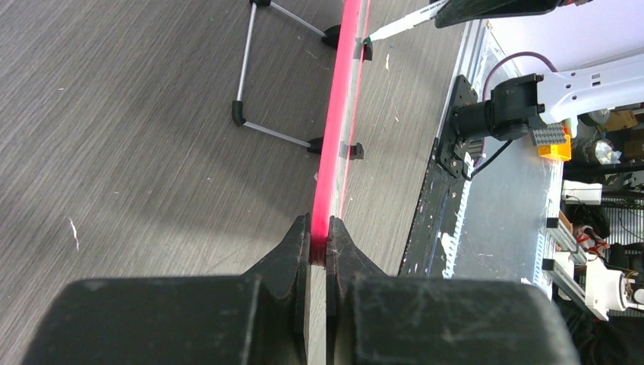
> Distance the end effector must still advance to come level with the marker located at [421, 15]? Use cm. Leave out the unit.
16.8
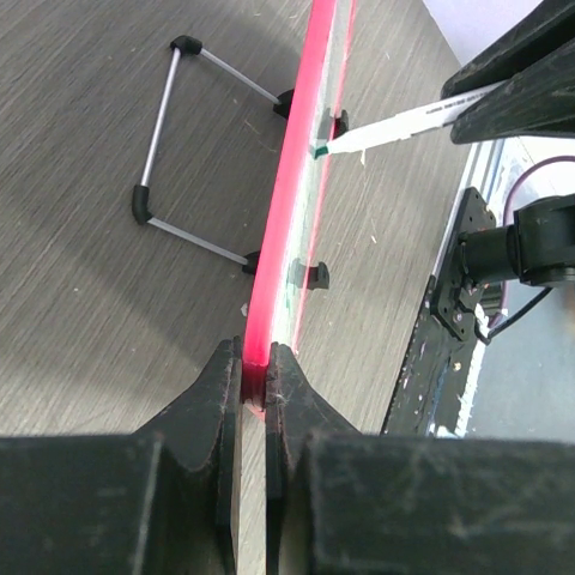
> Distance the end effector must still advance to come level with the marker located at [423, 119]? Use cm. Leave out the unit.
9.4
